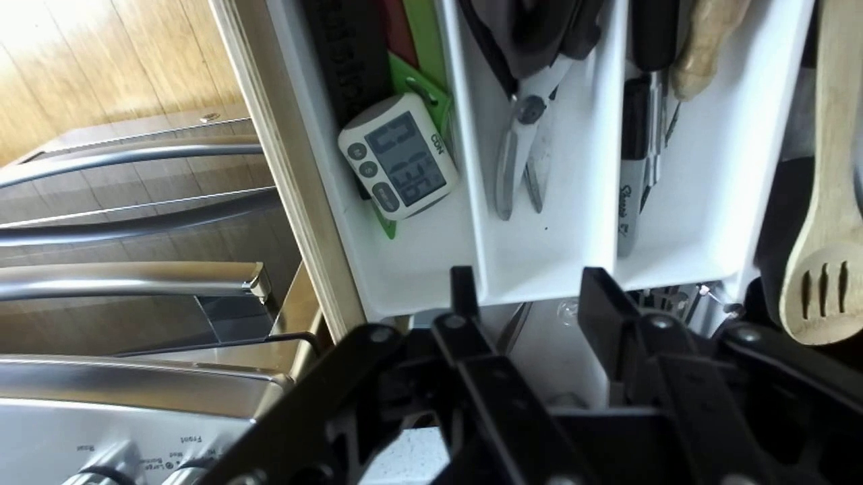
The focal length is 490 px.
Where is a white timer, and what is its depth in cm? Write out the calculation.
Position in the image: (403, 155)
Opposite edges: (371, 106), (426, 210)
Span in the image = sqrt((426 - 371)**2 + (210 - 106)**2) = 118 px
Actual span ~ 8.5 cm
Depth = focal length * actual span / span in the image = 490 * 8.5 / 118 = 35.3 cm
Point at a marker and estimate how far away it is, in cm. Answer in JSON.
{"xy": [631, 188], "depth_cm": 35.2}
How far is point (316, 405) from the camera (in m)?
0.094
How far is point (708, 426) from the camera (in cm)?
8.2
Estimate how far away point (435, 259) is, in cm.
40.7
